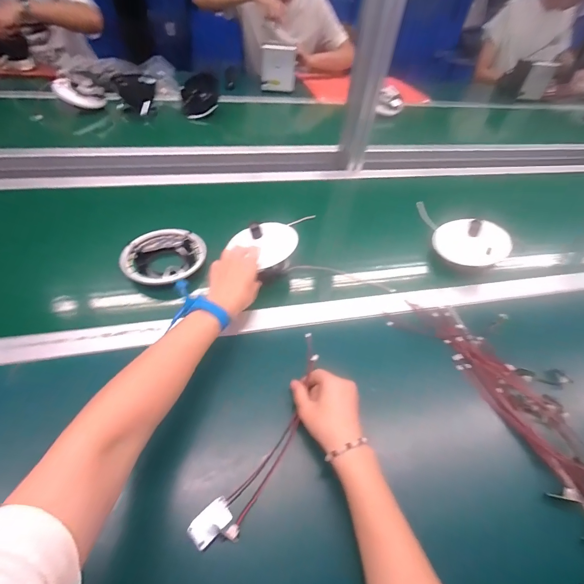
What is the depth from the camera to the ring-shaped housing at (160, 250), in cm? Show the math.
Opposite edges: (118, 262), (206, 252)
Real span across the line of sight ≈ 16.0 cm
Apparent span = √((206 − 118)² + (262 − 252)²) = 89 px
Focal length ≈ 300 px
Depth = focal length × real span / apparent span = 300 × 16.0 / 89 = 53.9 cm
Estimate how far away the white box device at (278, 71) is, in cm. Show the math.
Opposite edges: (278, 43), (278, 92)
Real span across the line of sight ≈ 18.2 cm
Apparent span = 92 − 43 = 49 px
Depth = focal length × real span / apparent span = 300 × 18.2 / 49 = 111.4 cm
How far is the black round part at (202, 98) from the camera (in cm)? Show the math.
Opposite edges: (199, 72), (199, 119)
Real span across the line of sight ≈ 15.6 cm
Apparent span = 119 − 72 = 47 px
Depth = focal length × real span / apparent span = 300 × 15.6 / 47 = 99.6 cm
